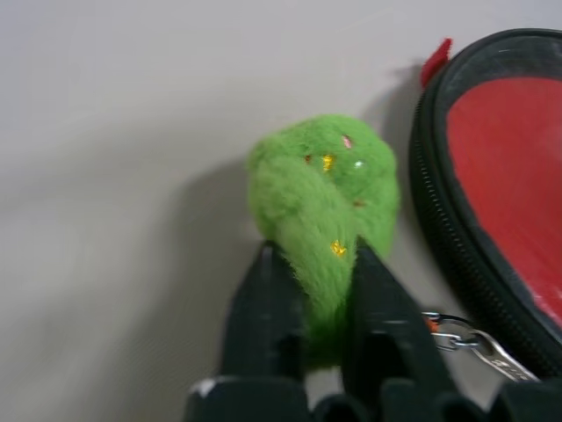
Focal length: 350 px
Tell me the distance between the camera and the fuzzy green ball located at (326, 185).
8.7 cm
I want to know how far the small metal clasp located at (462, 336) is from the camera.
10.7 cm
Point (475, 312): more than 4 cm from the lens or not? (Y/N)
Y
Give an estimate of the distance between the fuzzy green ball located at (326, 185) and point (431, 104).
7.3 cm
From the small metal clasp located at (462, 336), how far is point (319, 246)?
6.9 cm
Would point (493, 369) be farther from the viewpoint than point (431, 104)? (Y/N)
N
